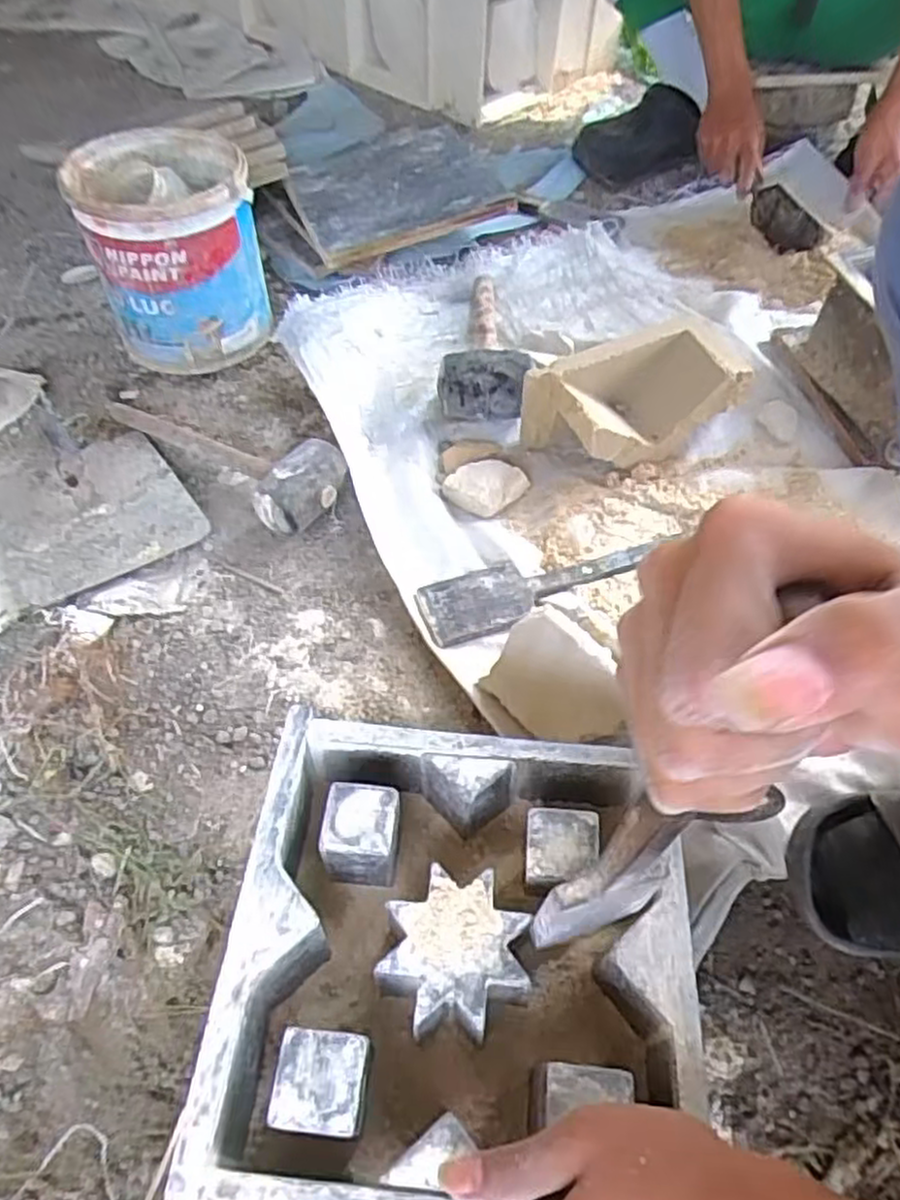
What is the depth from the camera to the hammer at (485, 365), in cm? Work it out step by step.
Edge pixels: (487, 278), (449, 421)
Actual size parallel to the image plane: about 17.1 cm
Size in the image = sqrt((487 - 449)^2 + (421 - 278)^2) = 148 px
Focal length: about 750 px
Distance = focal length * actual size / size in the image = 750 * 17.1 / 148 = 86.7 cm
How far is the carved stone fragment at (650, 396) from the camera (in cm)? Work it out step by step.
Edge pixels: (520, 438), (751, 366)
Actual size parallel to the image plane: about 24.6 cm
Size in the image = sqrt((751 - 520)^2 + (438 - 366)^2) = 242 px
Distance = focal length * actual size / size in the image = 750 * 24.6 / 242 = 76.2 cm
